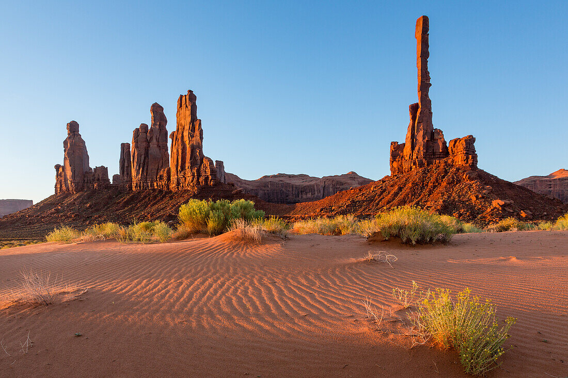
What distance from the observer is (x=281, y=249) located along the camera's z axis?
804 centimetres

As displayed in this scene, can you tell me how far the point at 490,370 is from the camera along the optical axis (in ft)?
7.92

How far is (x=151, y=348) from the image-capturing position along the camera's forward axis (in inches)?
117

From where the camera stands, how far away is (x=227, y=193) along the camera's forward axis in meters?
40.1

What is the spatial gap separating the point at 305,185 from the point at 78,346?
224ft

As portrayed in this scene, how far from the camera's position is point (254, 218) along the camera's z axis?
525 inches

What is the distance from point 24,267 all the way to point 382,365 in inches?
333

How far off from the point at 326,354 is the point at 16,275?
7.21m

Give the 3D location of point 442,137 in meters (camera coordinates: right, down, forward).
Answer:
(17.42, -5.63, 33.88)

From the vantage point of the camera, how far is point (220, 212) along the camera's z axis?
42.5ft

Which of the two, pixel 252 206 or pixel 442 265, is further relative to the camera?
pixel 252 206

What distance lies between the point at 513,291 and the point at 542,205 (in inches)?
1155

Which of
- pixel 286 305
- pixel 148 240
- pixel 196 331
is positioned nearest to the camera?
pixel 196 331

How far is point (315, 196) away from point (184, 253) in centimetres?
6112

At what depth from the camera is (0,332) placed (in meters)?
3.34

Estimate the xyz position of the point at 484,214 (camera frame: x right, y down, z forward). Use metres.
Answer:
(14.88, 1.88, 22.89)

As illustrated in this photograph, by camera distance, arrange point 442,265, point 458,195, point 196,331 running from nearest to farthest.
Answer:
point 196,331 → point 442,265 → point 458,195

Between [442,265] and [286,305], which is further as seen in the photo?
[442,265]

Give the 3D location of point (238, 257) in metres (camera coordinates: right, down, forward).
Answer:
(-1.08, 1.64, 7.34)

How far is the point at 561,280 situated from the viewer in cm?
467

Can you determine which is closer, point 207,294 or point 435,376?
point 435,376

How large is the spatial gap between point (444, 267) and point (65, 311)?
618 centimetres

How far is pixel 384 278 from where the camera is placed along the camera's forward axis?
17.3 ft
